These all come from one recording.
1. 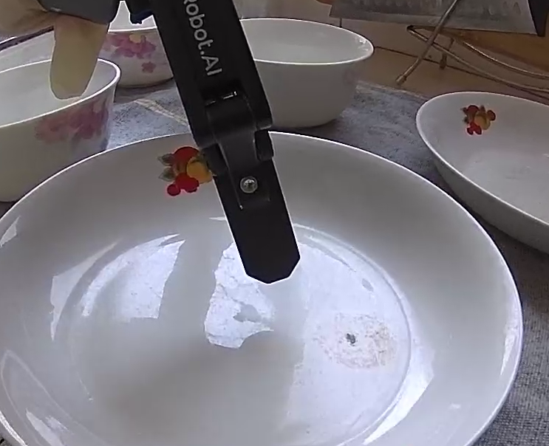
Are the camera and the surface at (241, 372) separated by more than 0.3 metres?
No
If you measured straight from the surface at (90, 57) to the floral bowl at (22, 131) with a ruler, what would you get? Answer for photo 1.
Approx. 0.065 metres
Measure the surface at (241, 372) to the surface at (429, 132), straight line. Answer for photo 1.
Approx. 0.210 metres
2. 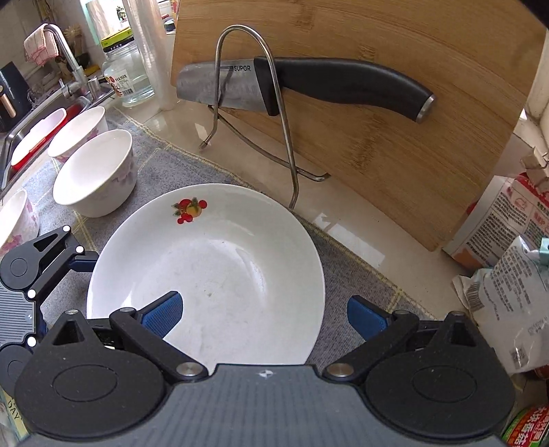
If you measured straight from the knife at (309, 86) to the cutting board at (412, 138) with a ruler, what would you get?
Approx. 0.069 metres
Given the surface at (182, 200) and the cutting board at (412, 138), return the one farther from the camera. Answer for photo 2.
The surface at (182, 200)
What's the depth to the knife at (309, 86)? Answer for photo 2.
Approx. 0.137 metres
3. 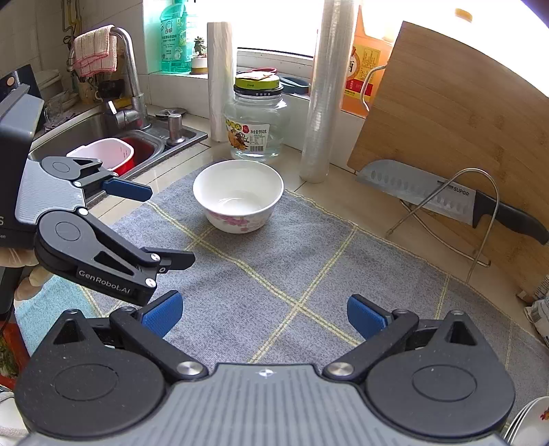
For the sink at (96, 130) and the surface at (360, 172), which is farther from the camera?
The sink at (96, 130)
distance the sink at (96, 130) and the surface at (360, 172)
Approx. 0.901 metres
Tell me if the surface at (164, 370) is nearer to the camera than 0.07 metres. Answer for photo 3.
Yes
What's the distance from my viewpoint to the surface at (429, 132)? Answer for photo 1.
Approx. 0.311 metres
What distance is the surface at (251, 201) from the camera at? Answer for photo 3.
Approx. 0.353 metres
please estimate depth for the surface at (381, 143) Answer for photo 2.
Approx. 0.137 metres
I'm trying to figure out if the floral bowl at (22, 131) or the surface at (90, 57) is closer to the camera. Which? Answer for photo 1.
The surface at (90, 57)
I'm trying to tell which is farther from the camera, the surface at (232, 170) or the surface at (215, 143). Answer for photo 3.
The surface at (215, 143)
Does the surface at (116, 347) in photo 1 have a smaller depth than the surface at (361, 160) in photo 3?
Yes
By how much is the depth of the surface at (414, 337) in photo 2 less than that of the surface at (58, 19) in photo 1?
0.101 metres
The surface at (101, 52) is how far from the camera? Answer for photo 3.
Approx. 0.382 metres
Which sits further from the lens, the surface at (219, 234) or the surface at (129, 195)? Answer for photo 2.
The surface at (129, 195)
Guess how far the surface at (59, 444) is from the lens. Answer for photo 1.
Approx. 0.108 metres
